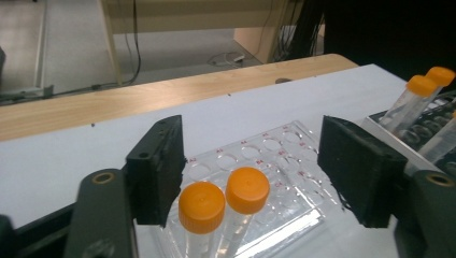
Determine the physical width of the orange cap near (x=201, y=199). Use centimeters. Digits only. 1.9
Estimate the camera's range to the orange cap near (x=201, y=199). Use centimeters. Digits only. 10.2
